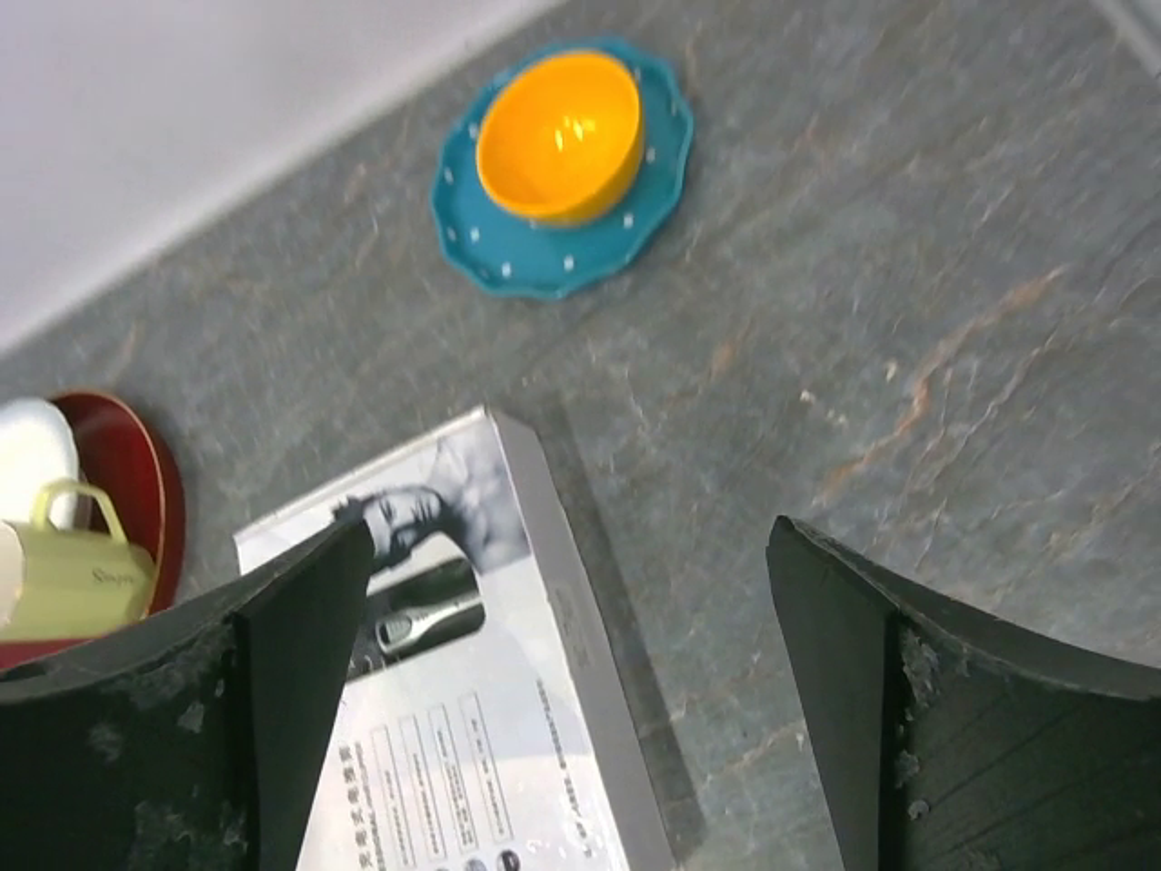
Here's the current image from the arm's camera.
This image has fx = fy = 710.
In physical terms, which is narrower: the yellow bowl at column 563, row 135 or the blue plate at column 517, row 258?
The yellow bowl.

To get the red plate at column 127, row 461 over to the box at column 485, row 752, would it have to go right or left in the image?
Right.

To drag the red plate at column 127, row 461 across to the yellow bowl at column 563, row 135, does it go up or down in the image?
Up.

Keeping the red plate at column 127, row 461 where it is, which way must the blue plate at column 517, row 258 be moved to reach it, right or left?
Left.

